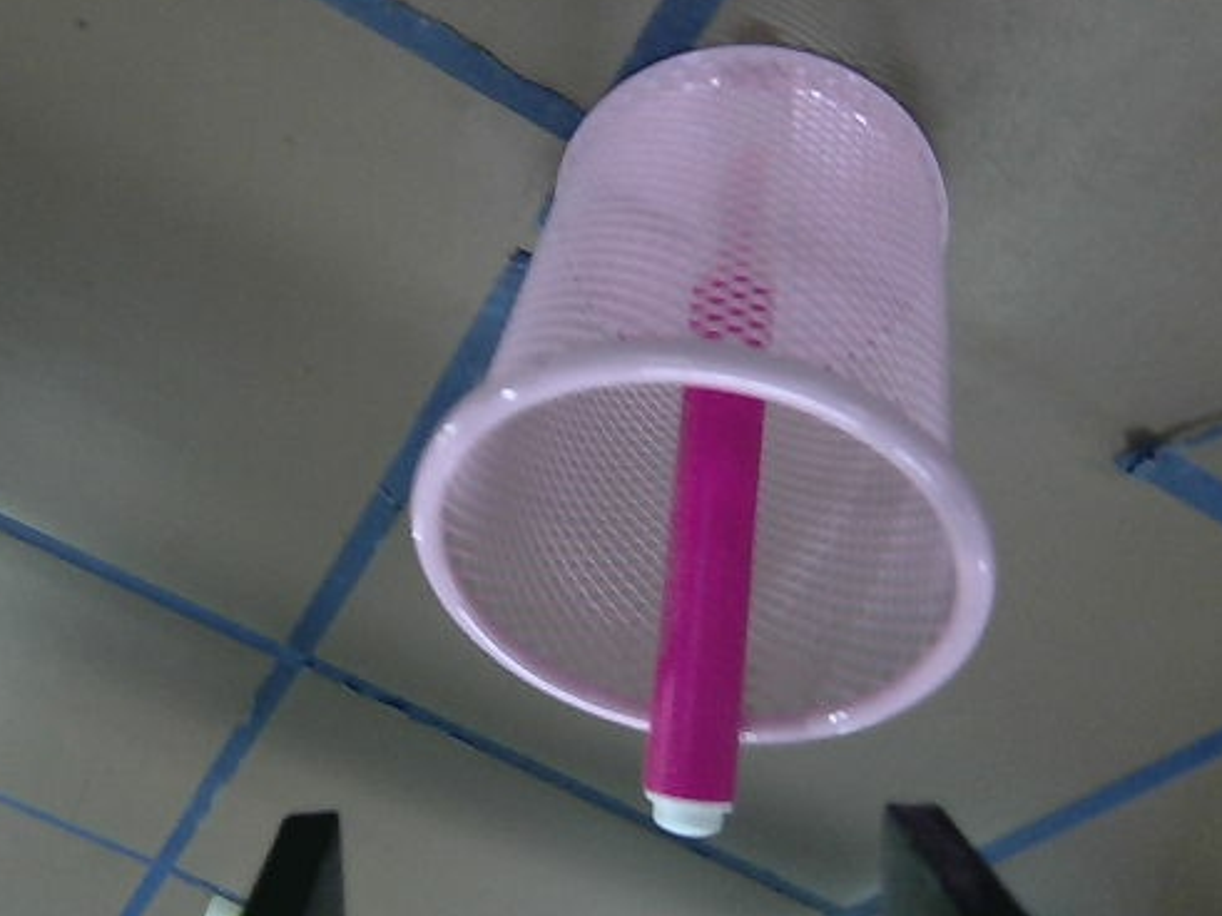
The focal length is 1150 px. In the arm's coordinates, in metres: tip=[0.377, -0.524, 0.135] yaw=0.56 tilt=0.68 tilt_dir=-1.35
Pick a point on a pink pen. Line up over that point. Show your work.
Pink pen: pixel (715, 593)
Going straight down, the gripper lands at: (652, 672)
Gap right in the image: about 0.008 m
Gap up in the image: about 0.009 m
Image right, in the arm's axes = (cos(yaw), sin(yaw)) = (cos(0.56), sin(0.56)) = (0.847, 0.531)
Image up, in the arm's axes = (-sin(yaw), cos(yaw)) = (-0.531, 0.847)
Move = gap right * image right + gap up * image up = 0.008 * (0.847, 0.531) + 0.009 * (-0.531, 0.847) = (0.002, 0.012) m
Goal = tip + move = (0.377, -0.524) + (0.002, 0.012) = (0.379, -0.512) m
Distance to move = sqrt(0.002^2 + 0.012^2) = 0.012 m
Lined up to begin with (within 0.02 m)? 0.012 < 0.02, so yes
